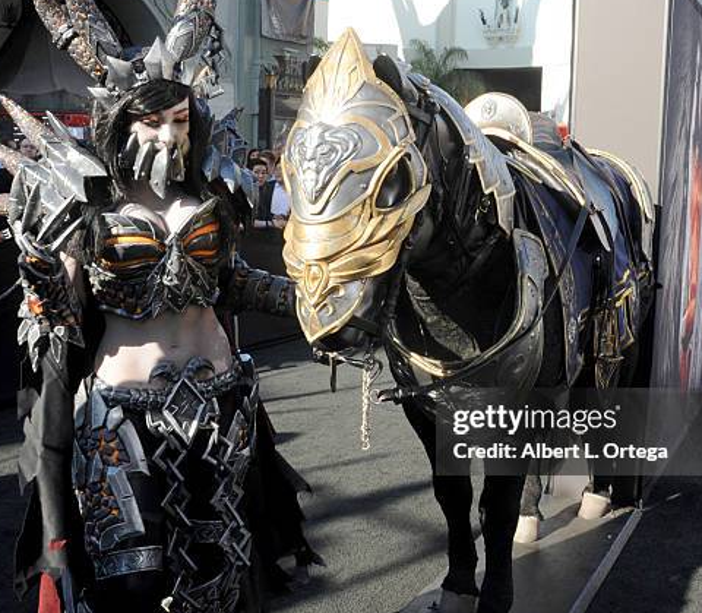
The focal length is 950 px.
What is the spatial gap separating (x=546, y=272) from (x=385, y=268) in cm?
90

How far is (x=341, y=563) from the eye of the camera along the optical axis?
4.21 meters

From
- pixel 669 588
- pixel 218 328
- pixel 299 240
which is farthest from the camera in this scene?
pixel 669 588

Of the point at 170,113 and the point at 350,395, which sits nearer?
the point at 170,113

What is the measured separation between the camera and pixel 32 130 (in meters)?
2.60

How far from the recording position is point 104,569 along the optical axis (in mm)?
2634

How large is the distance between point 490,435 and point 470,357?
0.97 feet

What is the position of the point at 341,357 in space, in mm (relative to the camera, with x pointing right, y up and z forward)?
(-24, -129, 2386)

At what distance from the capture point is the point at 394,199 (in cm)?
236

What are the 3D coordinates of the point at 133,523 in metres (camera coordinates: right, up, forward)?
(-0.59, -0.59, 2.60)

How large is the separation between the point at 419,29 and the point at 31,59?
25.1 m

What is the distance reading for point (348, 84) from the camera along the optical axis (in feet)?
7.87

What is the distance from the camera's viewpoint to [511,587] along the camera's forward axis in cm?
334

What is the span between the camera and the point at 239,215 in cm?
289

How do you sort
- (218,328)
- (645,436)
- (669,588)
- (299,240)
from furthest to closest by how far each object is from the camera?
(645,436) → (669,588) → (218,328) → (299,240)

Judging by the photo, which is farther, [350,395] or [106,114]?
[350,395]

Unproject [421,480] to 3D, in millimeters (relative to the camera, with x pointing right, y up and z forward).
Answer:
(400, -982, 5359)

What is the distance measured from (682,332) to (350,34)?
403cm

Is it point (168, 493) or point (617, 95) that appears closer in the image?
point (168, 493)

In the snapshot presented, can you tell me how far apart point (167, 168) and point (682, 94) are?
3.25 metres

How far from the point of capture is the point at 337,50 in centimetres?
245

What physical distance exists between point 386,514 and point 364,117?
114 inches

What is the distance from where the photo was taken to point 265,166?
34.9 feet
